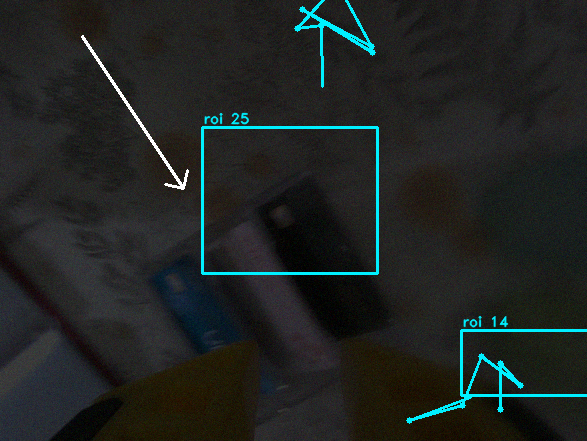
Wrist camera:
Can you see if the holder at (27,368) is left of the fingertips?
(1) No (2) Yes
(2)
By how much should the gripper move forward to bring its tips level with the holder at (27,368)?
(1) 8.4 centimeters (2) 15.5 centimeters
(1)
